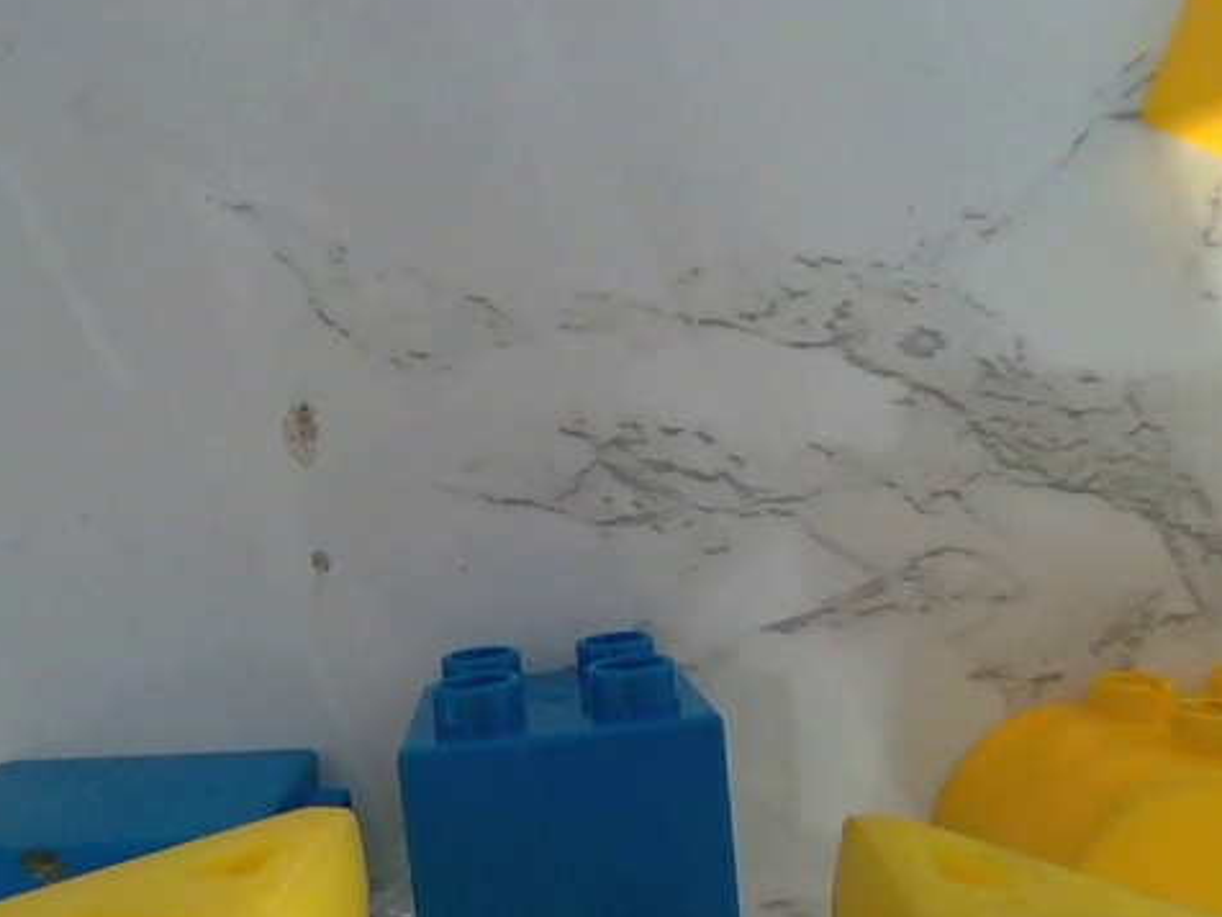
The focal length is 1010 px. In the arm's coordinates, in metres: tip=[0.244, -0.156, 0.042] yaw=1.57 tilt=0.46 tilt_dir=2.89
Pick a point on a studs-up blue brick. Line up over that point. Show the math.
Studs-up blue brick: at (563, 797)
Going straight down, the gripper lands at: (600, 856)
Error right in the picture ≈ -0.003 m
Error up in the picture ≈ 0.006 m
Picture right, in the arm's axes = (cos(yaw), sin(yaw)) = (cos(1.57), sin(1.57)) = (0.001, 1.000)
Picture up, in the arm's axes = (-sin(yaw), cos(yaw)) = (-1.000, 0.001)
Move = error right × picture right + error up × picture up = -0.003 × (0.001, 1.000) + 0.006 × (-1.000, 0.001) = (-0.006, -0.003) m
New position = tip + move = (0.244, -0.156) + (-0.006, -0.003) = (0.238, -0.159) m
Distance to move = √((-0.006)² + (-0.003)²) = 0.007 m
Lined up to begin with (within 0.02 m)? 0.007 < 0.02, so yes
